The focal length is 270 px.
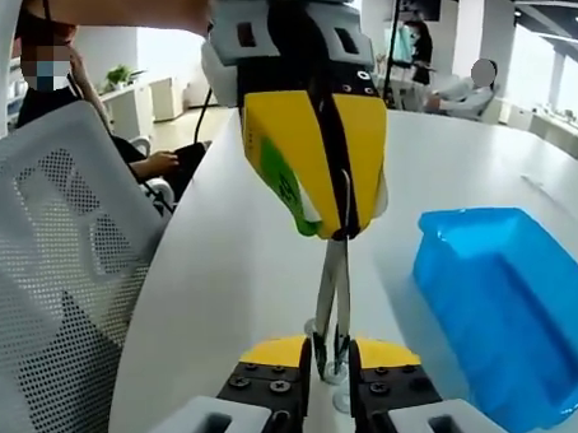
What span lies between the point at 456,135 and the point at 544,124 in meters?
2.70

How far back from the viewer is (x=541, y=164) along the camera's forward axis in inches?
17.19

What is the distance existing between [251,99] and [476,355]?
17.0 centimetres

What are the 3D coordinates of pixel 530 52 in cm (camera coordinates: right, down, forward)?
(398.4, -291.8, 254.3)

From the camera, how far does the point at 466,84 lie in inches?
67.75

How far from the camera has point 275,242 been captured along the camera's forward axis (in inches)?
9.40

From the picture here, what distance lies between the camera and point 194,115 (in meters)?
3.94

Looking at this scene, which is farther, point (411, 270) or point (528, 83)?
point (528, 83)

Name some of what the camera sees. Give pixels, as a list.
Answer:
- tweezers (330,294)

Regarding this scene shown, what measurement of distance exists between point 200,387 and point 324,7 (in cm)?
22.4

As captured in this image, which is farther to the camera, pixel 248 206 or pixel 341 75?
pixel 248 206

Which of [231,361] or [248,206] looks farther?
[248,206]

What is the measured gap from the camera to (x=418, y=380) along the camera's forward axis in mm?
65

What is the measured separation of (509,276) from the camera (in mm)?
177

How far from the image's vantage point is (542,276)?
5.75 inches

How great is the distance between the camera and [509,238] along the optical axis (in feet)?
0.61

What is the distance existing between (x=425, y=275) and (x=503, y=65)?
4657 mm

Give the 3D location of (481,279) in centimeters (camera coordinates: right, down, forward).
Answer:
(16.1, 5.5, 18.1)
